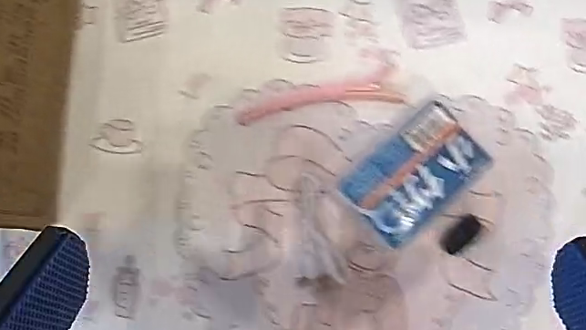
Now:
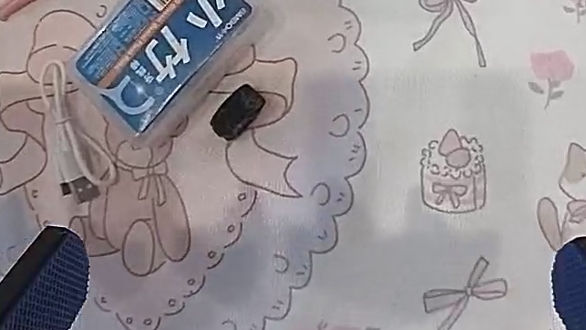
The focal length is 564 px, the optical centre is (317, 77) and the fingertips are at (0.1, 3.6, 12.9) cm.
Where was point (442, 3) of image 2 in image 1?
out of view
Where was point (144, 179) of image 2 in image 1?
[372, 278]
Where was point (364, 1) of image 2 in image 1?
[554, 153]
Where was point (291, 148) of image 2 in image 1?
[492, 263]
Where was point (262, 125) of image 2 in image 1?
[474, 244]
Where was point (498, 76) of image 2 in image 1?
out of view
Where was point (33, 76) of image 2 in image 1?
[274, 181]
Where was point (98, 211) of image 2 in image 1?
[327, 302]
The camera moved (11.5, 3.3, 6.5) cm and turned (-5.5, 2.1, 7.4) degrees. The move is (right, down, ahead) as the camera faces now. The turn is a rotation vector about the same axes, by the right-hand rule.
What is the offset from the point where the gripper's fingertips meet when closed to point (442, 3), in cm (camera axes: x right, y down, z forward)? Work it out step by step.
Same point in image 1: out of view, so can't triangulate
Depth by eye ≈ 26.3 cm
Right of the camera ≈ 6.0 cm
Down from the camera ≈ -3.5 cm
Offset = (right, down, depth) − fingertips = (6.0, -3.5, 26.3) − (0.1, 3.6, 12.9) = (5.9, -7.1, 13.4) cm
Would the fingertips close on that exact spot? no
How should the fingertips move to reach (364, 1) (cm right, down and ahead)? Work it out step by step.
Same point in image 1: (554, 153)
Lens distortion: too large to triangulate
Depth by eye ≈ 26.5 cm
Right of the camera = (x − centre x) × depth ÷ focal length = (364 − 317) × 26.5 ÷ 564 = 2.2 cm
Down from the camera = (y − centre y) × depth ÷ focal length = (1 − 77) × 26.5 ÷ 564 = -3.6 cm
Offset = (right, down, depth) − fingertips = (2.2, -3.6, 26.5) − (0.1, 3.6, 12.9) = (2.1, -7.2, 13.6) cm
Would the fingertips close on that exact spot? no
